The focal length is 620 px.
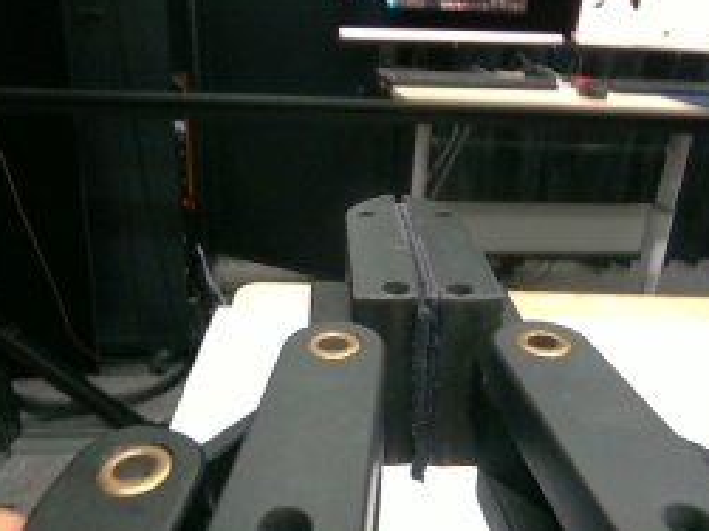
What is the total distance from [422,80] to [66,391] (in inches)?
43.82

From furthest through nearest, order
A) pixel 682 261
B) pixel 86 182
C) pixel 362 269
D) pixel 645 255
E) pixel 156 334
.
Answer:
pixel 682 261 → pixel 645 255 → pixel 156 334 → pixel 86 182 → pixel 362 269

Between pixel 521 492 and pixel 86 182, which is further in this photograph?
pixel 86 182

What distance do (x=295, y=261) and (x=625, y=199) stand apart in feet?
4.240

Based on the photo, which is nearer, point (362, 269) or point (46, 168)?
point (362, 269)

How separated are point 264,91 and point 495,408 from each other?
6.759 feet

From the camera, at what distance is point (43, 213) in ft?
4.406

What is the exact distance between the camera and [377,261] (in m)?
0.097

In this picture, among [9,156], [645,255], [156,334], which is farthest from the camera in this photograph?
[645,255]

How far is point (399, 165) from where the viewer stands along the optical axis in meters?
2.321

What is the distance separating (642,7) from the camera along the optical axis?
167.1 cm

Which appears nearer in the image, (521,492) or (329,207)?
(521,492)

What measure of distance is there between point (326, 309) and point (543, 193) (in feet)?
7.899

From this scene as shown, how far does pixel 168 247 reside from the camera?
1.529 m

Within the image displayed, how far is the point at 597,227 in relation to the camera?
77.43 inches

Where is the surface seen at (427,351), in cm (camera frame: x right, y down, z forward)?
(1.0, 1.2, 8.6)

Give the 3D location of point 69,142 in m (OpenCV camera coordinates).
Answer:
(-0.637, -0.274, 1.372)

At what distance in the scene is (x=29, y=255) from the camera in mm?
1345

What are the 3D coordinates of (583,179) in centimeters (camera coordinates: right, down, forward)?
(87.7, -32.9, 234.9)

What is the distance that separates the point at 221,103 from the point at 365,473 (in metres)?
1.120

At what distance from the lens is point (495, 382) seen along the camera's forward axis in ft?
0.254

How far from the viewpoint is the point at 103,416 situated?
4.440ft

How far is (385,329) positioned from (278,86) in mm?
2034
